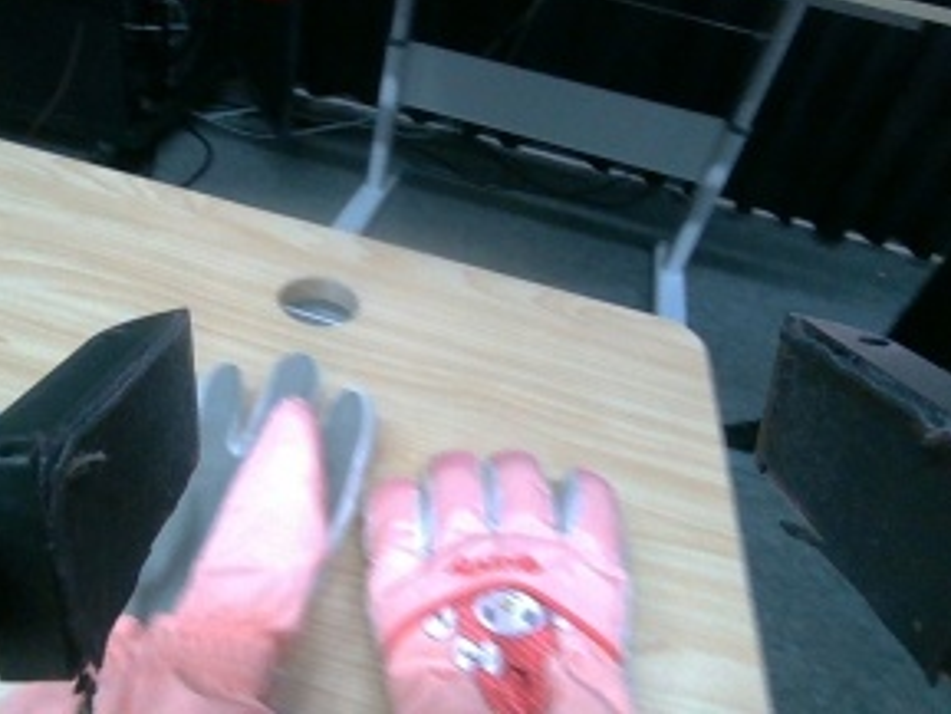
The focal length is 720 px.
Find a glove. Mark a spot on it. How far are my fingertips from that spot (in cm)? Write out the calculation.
Where the fingertips would meet: at (463, 360), depth ≈ 11.2 cm
Glove: at (498, 567), depth ≈ 26.3 cm
Ahead = object depth - fingertip depth = 26.3 - 11.2 = 15.1 cm
Right of the fingertips ≈ 2.5 cm
Down from the fingertips ≈ 8.5 cm
Total distance = √(ahead² + right² + down²) = √(15.1² + 2.5² + 8.5²) = 17.5 cm
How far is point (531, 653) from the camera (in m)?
0.237
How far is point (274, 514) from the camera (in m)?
0.260
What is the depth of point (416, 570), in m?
0.272
